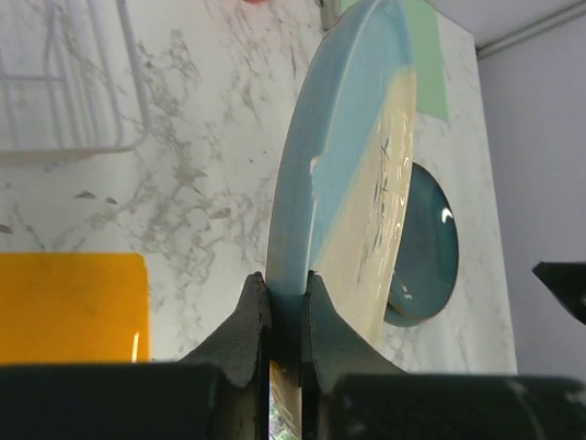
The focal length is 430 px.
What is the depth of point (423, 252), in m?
0.62
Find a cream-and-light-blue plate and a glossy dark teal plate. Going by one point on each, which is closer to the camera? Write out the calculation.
Cream-and-light-blue plate: pixel (342, 192), depth ≈ 17.9 cm
Glossy dark teal plate: pixel (424, 278), depth ≈ 61.5 cm
Depths: 17.9 < 61.5
Answer: cream-and-light-blue plate
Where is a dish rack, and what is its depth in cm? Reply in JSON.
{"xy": [39, 77], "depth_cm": 33.2}
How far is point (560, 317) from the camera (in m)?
0.81
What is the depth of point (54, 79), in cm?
33.9
